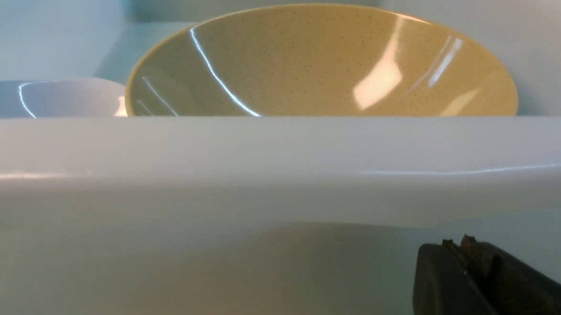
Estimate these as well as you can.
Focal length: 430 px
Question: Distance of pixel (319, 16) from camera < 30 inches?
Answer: yes

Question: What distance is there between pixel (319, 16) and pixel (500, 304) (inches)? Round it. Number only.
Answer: 12

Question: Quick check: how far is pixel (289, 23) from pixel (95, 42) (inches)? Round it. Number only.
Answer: 11

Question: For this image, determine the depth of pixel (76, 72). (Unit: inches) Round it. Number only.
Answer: 18

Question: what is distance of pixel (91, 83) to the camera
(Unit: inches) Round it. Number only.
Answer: 12

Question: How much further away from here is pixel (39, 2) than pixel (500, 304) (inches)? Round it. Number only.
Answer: 12

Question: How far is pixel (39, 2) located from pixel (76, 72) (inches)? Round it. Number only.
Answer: 3

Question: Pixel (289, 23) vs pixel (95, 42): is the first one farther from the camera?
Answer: no

